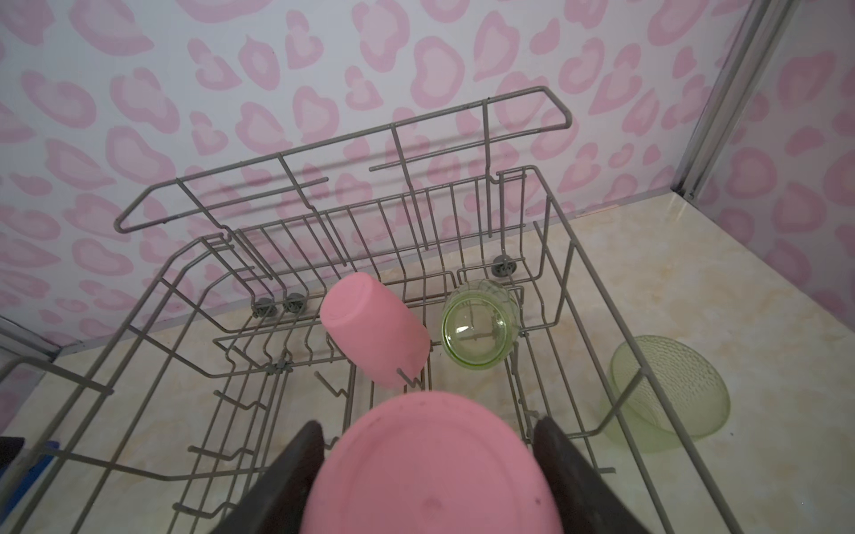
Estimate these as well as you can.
How far should the jaws open to grab the pink cup at <378, 332>?
A: 7 cm
B: 4 cm
C: 11 cm
Answer: A
What is the longest dimension of the pink cup at <378, 332>?
A: 54 cm
B: 12 cm
C: 25 cm
Answer: B
